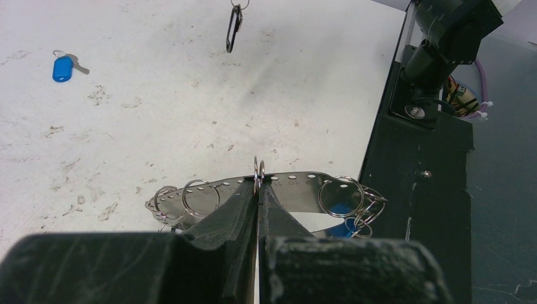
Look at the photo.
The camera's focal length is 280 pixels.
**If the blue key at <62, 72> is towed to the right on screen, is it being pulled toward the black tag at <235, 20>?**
yes

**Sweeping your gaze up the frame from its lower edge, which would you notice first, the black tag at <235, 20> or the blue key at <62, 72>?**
the blue key

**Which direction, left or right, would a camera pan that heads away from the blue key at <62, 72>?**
right

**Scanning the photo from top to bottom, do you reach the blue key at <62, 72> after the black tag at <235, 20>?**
yes

